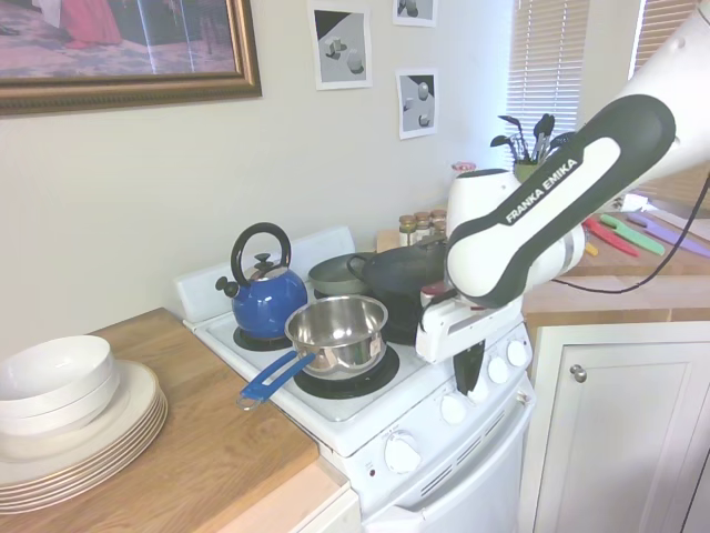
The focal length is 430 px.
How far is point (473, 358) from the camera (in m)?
0.663
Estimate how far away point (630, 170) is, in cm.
34.5
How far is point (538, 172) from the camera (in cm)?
39.7
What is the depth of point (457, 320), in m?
0.605
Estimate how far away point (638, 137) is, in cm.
33.5
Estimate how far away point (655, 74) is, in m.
0.340
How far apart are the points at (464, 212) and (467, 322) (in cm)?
16.4
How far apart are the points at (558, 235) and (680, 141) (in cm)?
11.4
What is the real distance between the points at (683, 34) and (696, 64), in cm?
3.2
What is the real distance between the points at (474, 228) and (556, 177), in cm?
9.7
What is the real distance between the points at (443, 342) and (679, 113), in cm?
36.9
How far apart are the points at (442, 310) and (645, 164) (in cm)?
30.2
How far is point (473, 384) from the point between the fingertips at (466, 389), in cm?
1.8
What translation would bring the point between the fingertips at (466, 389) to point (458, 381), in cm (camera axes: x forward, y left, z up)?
-0.5, 1.4, 1.4
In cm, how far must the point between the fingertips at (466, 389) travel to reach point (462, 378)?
3.0
